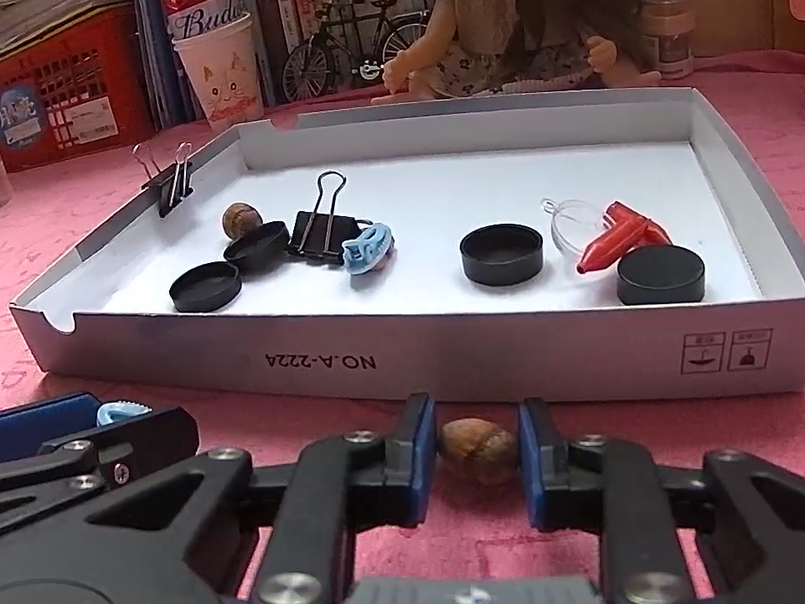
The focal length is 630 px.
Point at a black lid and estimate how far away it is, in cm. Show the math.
Pixel: (657, 273)
Edges: (617, 275), (704, 275)
Apparent span = 704 - 617 = 87 px
Real span ~ 3.2 cm
Depth = focal length * real span / apparent span = 630 * 3.2 / 87 = 23.2 cm
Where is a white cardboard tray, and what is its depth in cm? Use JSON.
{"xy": [438, 171], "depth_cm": 35.7}
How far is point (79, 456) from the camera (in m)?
0.115
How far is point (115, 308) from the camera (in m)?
0.258
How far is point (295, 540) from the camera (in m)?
0.066
